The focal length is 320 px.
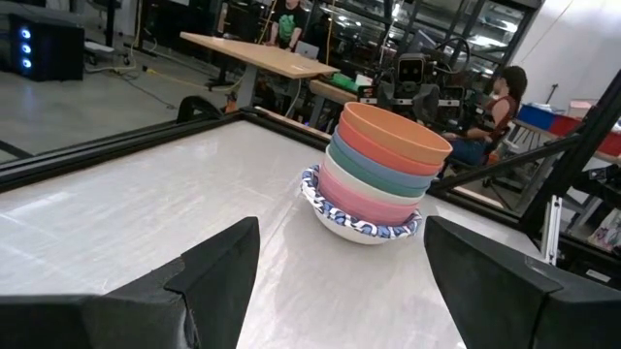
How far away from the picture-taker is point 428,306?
1.232 feet

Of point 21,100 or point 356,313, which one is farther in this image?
point 21,100

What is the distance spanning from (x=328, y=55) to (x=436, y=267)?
4.014 meters

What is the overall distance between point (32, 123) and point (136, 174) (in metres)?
2.512

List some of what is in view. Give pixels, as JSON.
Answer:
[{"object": "seated person", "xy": [498, 103]}]

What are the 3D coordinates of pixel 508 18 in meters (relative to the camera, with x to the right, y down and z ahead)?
(2.884, -2.344, 4.572)

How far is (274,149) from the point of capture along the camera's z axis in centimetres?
69.8

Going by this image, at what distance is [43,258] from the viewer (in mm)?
266

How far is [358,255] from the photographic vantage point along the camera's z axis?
43.0cm

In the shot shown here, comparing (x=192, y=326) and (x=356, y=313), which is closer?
(x=192, y=326)

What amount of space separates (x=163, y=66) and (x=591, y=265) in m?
5.313

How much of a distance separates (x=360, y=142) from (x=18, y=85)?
11.856ft

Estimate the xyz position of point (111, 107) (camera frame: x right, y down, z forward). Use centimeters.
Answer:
(-193.0, -67.7, 297.3)

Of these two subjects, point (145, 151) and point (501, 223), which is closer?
point (145, 151)

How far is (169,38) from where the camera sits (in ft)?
15.784

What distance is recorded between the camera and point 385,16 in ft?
13.502

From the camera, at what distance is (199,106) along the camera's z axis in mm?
710

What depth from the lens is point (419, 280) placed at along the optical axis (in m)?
0.421
